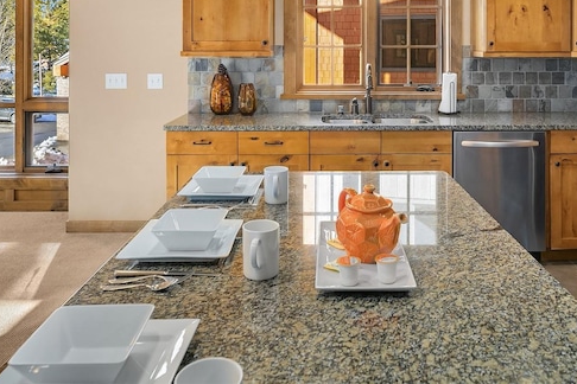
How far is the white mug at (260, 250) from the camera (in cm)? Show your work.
Edges: (260, 219), (260, 281)
Real size ≈ 13.2 cm
Apparent size = 281 − 219 = 62 px
Focal length ≈ 580 px
Depth = focal length × real size ÷ apparent size = 580 × 13.2 ÷ 62 = 123.5 cm
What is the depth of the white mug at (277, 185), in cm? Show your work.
Edges: (276, 165), (276, 205)
Real size ≈ 12.6 cm
Apparent size = 205 − 165 = 40 px
Depth = focal length × real size ÷ apparent size = 580 × 12.6 ÷ 40 = 182.7 cm
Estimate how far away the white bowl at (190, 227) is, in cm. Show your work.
Edges: (152, 229), (218, 229)
Real size ≈ 17.1 cm
Apparent size = 218 − 152 = 66 px
Depth = focal length × real size ÷ apparent size = 580 × 17.1 ÷ 66 = 150.3 cm
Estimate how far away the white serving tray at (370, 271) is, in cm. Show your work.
Edges: (314, 281), (416, 281)
Real size ≈ 21.5 cm
Apparent size = 416 − 314 = 102 px
Depth = focal length × real size ÷ apparent size = 580 × 21.5 ÷ 102 = 122.3 cm
